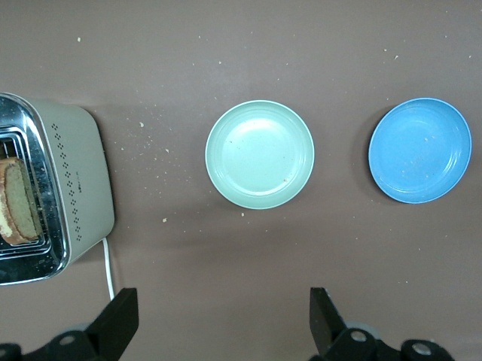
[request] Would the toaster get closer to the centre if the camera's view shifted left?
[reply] yes
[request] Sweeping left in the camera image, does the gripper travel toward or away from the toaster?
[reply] toward
